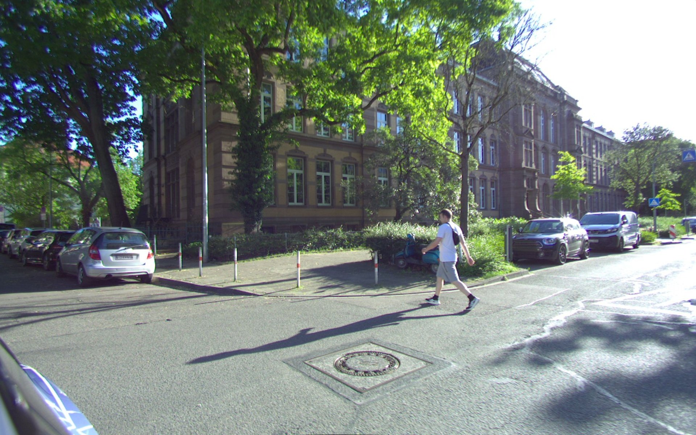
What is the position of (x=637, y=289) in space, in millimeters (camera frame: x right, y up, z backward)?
(5825, -1404, -7153)

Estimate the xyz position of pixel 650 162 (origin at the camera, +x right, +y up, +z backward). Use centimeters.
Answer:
(2559, 433, -3003)

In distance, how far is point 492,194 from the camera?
38617mm

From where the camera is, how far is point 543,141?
4574 cm

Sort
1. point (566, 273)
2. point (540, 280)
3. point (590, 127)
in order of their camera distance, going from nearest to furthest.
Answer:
point (540, 280), point (566, 273), point (590, 127)

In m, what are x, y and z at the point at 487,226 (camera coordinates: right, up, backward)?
(6.22, -0.43, -15.57)

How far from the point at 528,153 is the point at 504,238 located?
34457mm

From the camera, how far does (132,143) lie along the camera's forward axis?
2475 centimetres

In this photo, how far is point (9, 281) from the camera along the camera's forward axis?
10.3 m

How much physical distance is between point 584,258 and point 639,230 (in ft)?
29.6

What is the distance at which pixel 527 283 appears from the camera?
8.12m

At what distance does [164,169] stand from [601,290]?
29364mm

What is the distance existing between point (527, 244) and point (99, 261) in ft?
42.3

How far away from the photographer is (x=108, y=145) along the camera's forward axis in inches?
900

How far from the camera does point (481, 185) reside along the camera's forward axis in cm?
3725

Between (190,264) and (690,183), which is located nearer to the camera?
(190,264)

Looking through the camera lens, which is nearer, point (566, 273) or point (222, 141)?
point (566, 273)

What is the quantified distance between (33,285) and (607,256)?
722 inches

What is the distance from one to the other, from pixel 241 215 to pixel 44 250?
8882 millimetres

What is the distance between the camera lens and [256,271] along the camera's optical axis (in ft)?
35.7

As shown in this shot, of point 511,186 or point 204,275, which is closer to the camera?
point 204,275

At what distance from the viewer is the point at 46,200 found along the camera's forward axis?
34.6 metres

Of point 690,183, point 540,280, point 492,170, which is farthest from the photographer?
point 690,183
